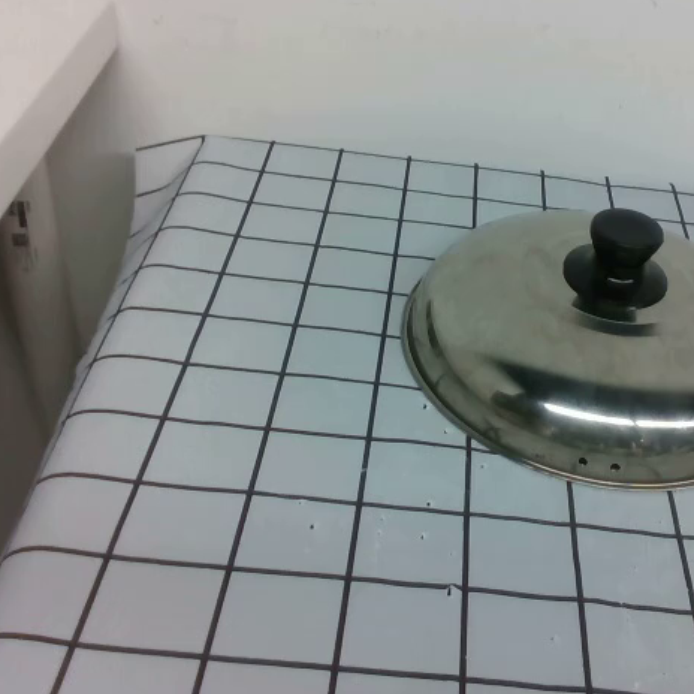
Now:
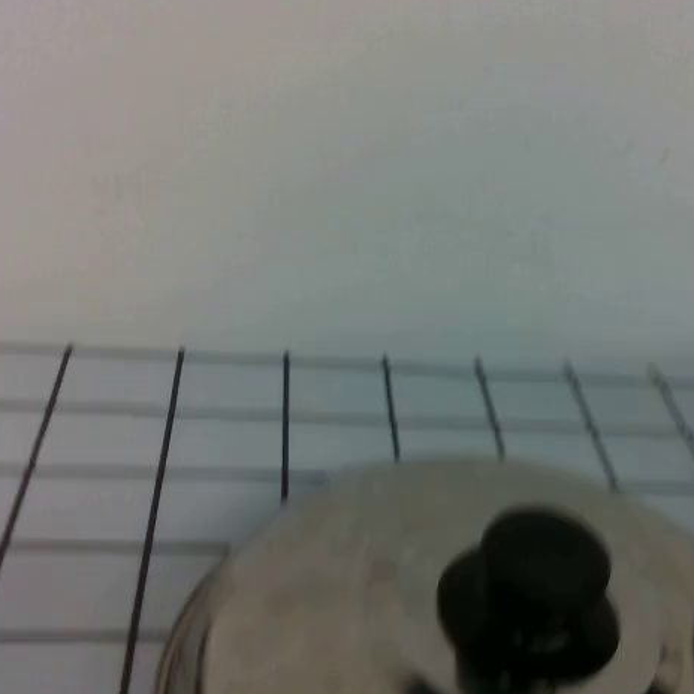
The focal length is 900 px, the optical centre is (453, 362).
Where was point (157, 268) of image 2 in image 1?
[392, 79]
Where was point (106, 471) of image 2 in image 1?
[361, 203]
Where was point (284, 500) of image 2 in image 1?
[471, 226]
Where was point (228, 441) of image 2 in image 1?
[434, 195]
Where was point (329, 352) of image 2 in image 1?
[503, 148]
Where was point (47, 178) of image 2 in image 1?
[327, 11]
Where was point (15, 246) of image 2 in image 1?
[304, 59]
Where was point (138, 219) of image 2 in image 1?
[382, 41]
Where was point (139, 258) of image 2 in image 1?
[381, 70]
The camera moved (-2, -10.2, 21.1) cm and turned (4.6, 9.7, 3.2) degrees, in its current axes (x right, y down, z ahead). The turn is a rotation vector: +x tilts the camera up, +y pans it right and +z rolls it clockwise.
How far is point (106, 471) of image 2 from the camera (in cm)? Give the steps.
Same point in image 1: (361, 203)
Lens distortion: small
With the camera's turn undone = (361, 203) rotated by (-4.6, -9.7, -3.2) degrees = (198, 283)
Disparity in y = 283 - 471 = -188 px
Pixels from centre = 283 - 362 = -79 px
Depth = (focal length * move down - pixels from centre * move ahead) / disparity = (900 * (-10.2) - (-79) * 21.1) / (-188) = (-9180 - (-1666.9)) / (-188) = -7513.1 / (-188) = 40.0 cm
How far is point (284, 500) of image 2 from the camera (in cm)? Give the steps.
Same point in image 1: (471, 226)
Lens distortion: small
With the camera's turn undone = (471, 226) rotated by (-4.6, -9.7, -3.2) degrees = (312, 302)
Disparity in y = 302 - 500 = -198 px
Pixels from centre = 302 - 362 = -60 px
Depth = (focal length * move down - pixels from centre * move ahead) / disparity = (900 * (-10.2) - (-60) * 21.1) / (-198) = (-9180 - (-1266)) / (-198) = -7914 / (-198) = 40.0 cm
